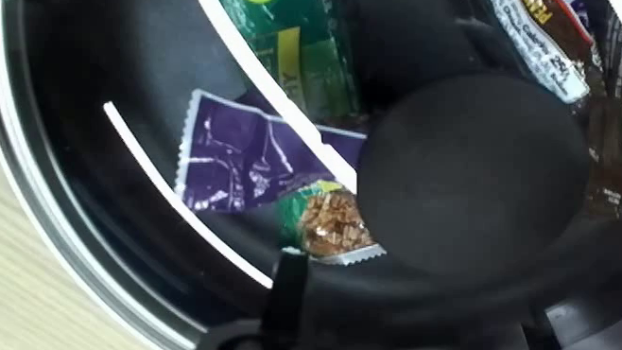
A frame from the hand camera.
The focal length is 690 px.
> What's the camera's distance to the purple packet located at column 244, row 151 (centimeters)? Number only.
22.9
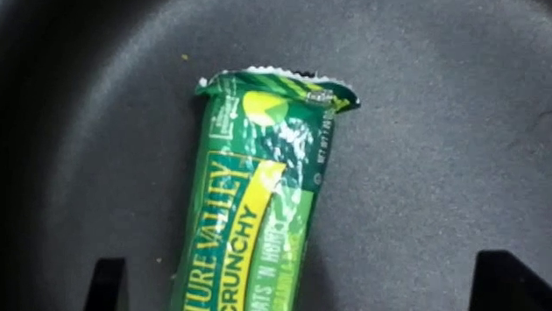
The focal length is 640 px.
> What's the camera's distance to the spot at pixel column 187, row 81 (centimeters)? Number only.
22.4
